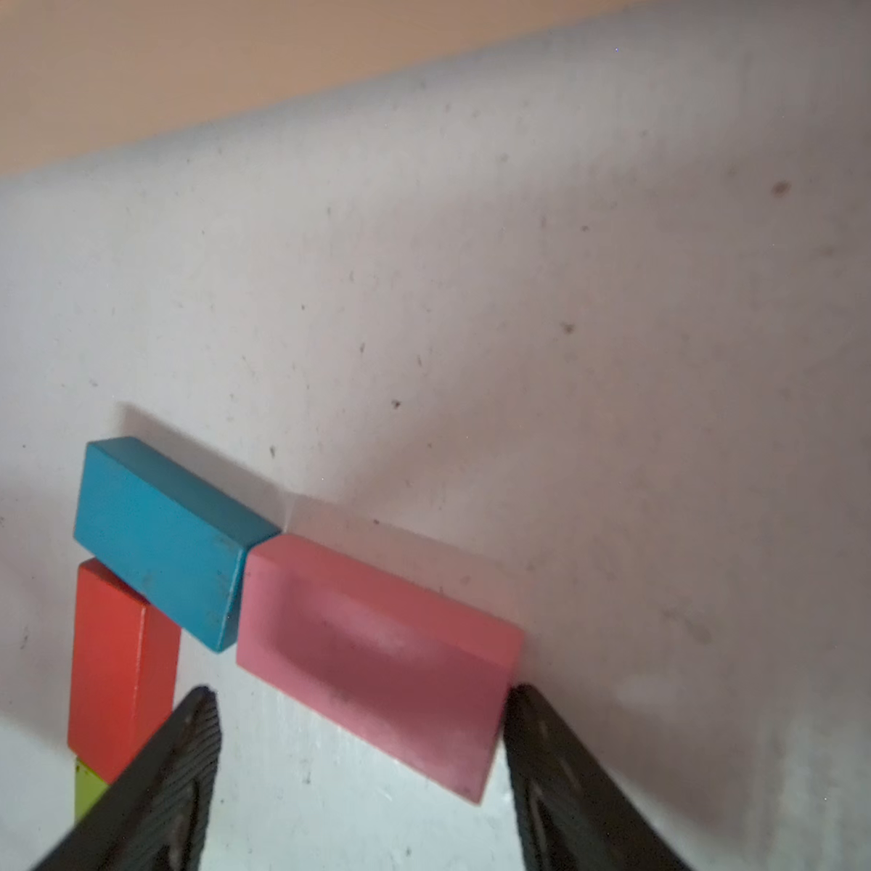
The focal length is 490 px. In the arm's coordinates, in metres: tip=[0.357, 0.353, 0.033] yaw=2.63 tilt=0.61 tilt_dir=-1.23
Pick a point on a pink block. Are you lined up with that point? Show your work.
Pink block: pixel (371, 649)
Spot straight below the gripper: (386, 696)
Offset right in the picture ≈ -0.003 m
Offset up in the picture ≈ 0.009 m
Picture right, in the arm's axes = (cos(yaw), sin(yaw)) = (cos(2.63), sin(2.63)) = (-0.872, 0.490)
Picture up, in the arm's axes = (-sin(yaw), cos(yaw)) = (-0.490, -0.872)
Move = offset right × picture right + offset up × picture up = -0.003 × (-0.872, 0.490) + 0.009 × (-0.490, -0.872) = (-0.002, -0.009) m
Target = tip + move = (0.357, 0.353) + (-0.002, -0.009) = (0.355, 0.344) m
Length of the move = √((-0.002)² + (-0.009)²) = 0.009 m
Lined up (within 0.02 m)? 0.009 < 0.02, so yes
